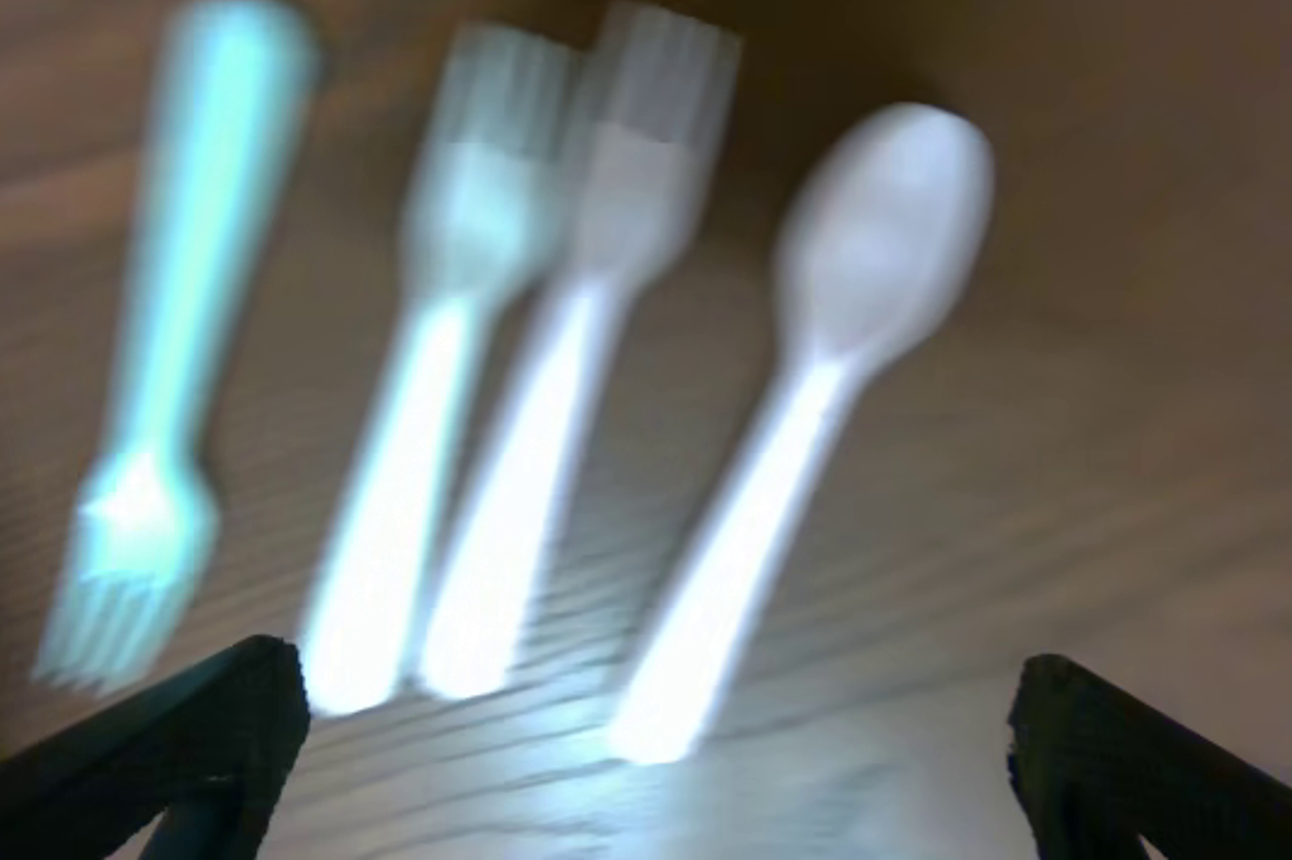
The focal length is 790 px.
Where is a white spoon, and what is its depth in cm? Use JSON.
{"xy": [883, 233], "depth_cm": 17.1}
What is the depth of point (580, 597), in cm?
18.7
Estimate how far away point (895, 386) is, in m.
0.18
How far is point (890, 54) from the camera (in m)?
0.17
